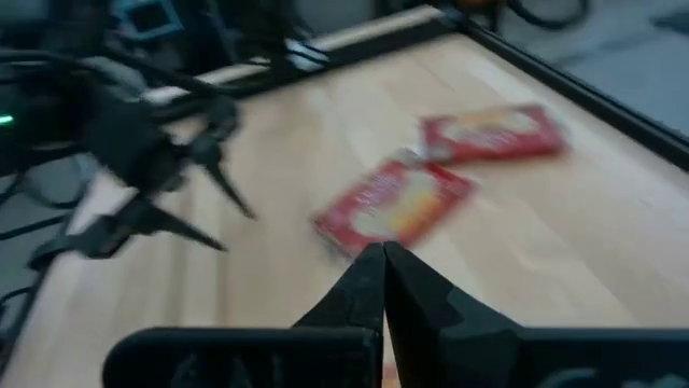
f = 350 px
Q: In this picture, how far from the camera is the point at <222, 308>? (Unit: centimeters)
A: I'd estimate 34.5 centimeters.
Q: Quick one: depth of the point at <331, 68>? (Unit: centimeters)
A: Its depth is about 66.6 centimeters.
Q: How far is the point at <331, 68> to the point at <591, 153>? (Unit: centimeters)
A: roughly 45.3 centimeters
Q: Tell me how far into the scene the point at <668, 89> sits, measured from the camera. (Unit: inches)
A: 69.2 inches.
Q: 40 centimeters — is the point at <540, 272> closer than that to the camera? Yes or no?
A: Yes.
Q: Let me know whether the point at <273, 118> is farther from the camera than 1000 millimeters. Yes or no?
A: No.
